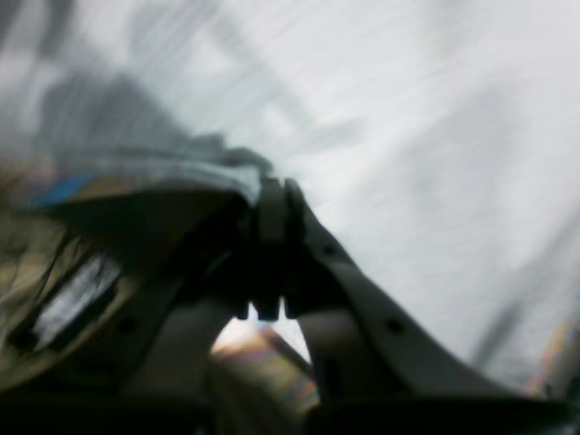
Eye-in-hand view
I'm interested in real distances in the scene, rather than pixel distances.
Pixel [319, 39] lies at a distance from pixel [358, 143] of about 5.0 cm.
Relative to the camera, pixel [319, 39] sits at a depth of 12.7 cm.
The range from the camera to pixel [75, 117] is 9.0 cm.
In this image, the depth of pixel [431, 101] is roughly 18.1 cm.
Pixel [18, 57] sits 7.8 cm from the camera.
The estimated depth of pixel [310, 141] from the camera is 14.1 cm.
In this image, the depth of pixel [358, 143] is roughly 15.8 cm.
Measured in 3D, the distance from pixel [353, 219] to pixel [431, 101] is 7.6 cm.
